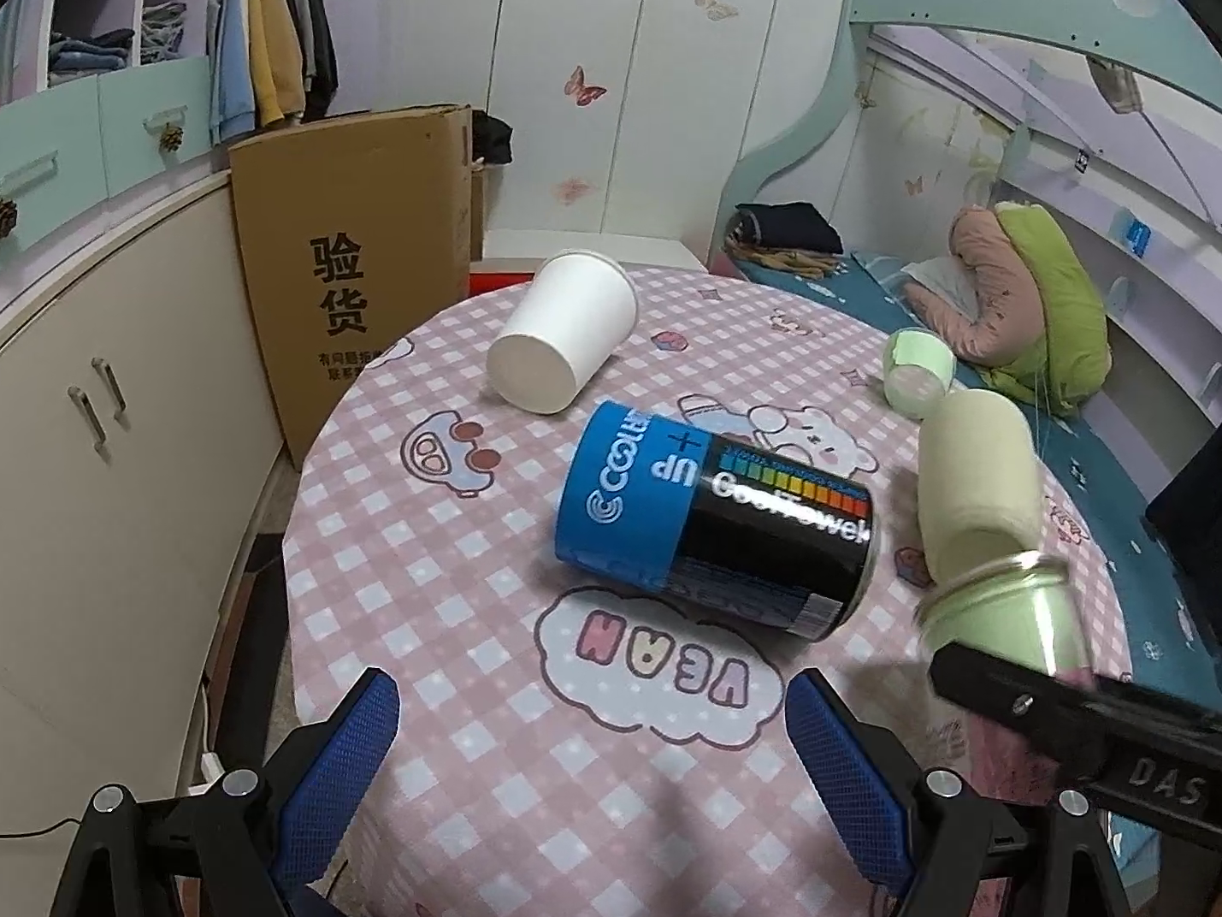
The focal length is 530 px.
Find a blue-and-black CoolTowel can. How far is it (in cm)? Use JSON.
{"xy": [720, 525], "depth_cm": 16.6}
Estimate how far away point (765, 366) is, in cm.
35.6
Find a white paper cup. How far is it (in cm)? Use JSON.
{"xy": [563, 342], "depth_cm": 25.3}
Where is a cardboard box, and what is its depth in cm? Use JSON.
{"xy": [350, 262], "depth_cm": 82.3}
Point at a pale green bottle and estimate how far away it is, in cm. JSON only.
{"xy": [974, 485], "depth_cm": 19.7}
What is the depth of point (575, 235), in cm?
143.5
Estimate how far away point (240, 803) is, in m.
0.059
